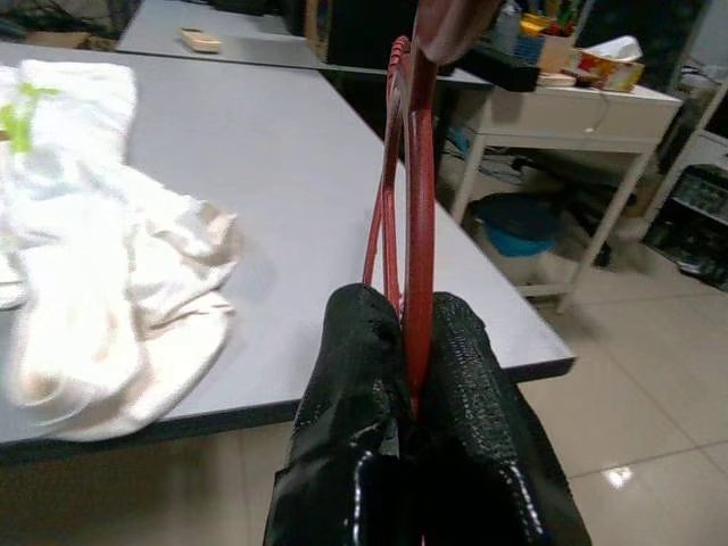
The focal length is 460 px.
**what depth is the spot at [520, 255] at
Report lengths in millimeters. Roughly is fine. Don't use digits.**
one thousand two hundred seventy-five millimetres

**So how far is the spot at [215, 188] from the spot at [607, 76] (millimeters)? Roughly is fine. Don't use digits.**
nine hundred ninety millimetres

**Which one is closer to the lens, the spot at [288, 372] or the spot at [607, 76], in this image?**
the spot at [288, 372]

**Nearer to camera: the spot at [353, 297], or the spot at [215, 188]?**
the spot at [353, 297]

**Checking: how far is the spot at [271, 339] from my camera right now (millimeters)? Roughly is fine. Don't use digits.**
two hundred sixty millimetres

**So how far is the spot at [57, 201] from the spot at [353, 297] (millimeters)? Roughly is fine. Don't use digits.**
two hundred ninety-three millimetres

